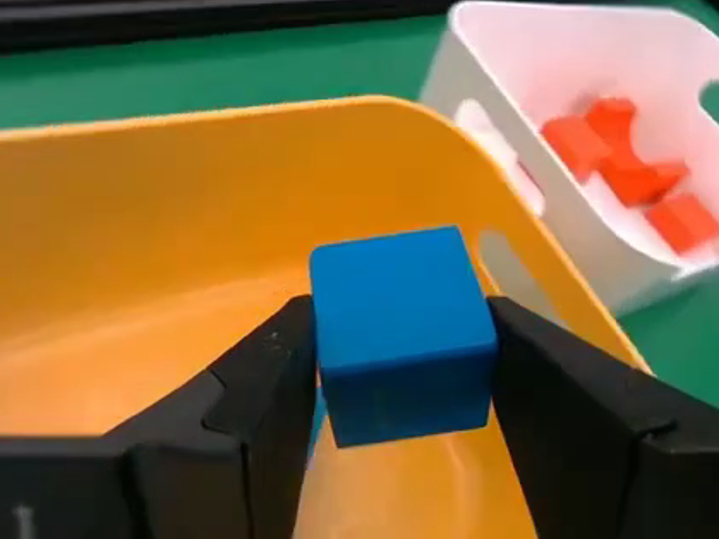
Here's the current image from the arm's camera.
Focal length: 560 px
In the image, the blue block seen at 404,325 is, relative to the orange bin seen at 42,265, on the right.
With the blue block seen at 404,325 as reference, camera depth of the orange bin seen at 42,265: farther.
